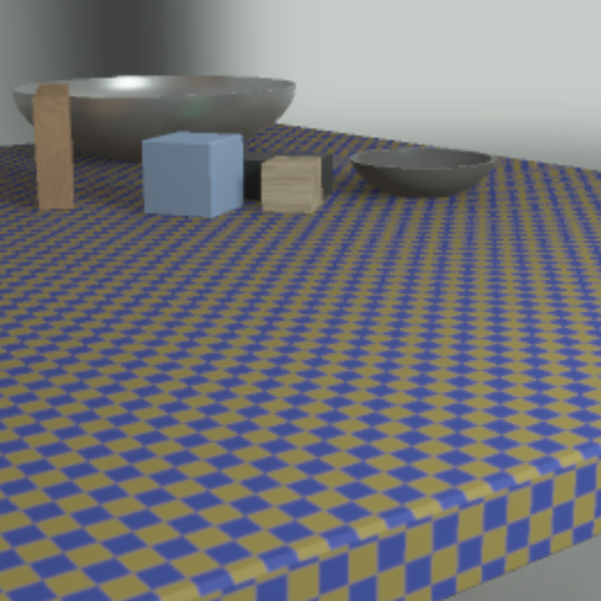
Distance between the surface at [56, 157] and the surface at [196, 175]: 9.8cm
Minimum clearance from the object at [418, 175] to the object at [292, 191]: 3.3cm
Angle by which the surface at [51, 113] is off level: 90°
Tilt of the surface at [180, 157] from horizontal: 90°
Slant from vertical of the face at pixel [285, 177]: 1°
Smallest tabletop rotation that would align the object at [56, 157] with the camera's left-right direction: 79°
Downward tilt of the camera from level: 16°
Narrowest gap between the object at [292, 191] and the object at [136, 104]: 14.1cm
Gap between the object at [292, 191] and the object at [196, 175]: 1.8cm
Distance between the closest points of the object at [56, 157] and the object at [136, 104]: 1.4cm
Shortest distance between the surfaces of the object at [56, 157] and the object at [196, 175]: 5.3cm
